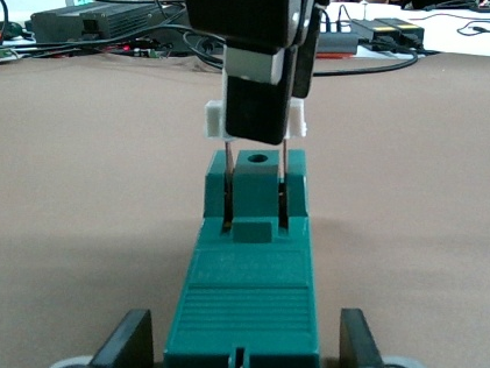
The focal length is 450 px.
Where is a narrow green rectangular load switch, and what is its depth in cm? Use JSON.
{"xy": [243, 341], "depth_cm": 12.7}
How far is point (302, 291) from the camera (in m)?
0.144
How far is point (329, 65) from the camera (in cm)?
57.5
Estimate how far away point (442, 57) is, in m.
0.613
